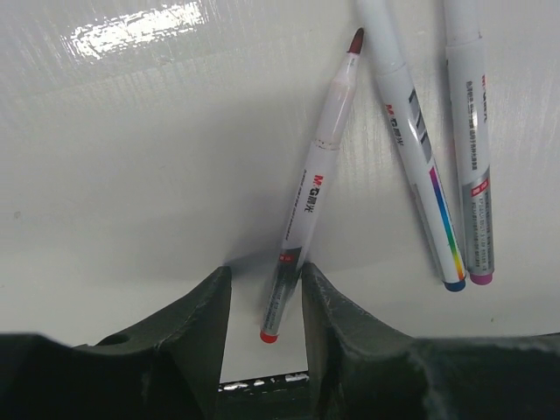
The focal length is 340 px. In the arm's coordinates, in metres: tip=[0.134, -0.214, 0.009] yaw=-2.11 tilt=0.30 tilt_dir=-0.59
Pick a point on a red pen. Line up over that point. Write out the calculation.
Red pen: at (324, 167)
Where the gripper would land: (265, 268)
Offset right in the picture ≈ 0.022 m
Offset up in the picture ≈ 0.048 m
Picture right, in the arm's axes = (cos(yaw), sin(yaw)) = (cos(-2.11), sin(-2.11)) = (-0.513, -0.858)
Picture up, in the arm's axes = (-sin(yaw), cos(yaw)) = (0.858, -0.513)
Move = offset right × picture right + offset up × picture up = 0.022 × (-0.513, -0.858) + 0.048 × (0.858, -0.513) = (0.030, -0.043) m
Goal = tip + move = (0.134, -0.214) + (0.030, -0.043) = (0.164, -0.257) m
Length of the move = √(0.030² + (-0.043)²) = 0.052 m
Already lined up (within 0.02 m)? 0.052 ≥ 0.02, so no
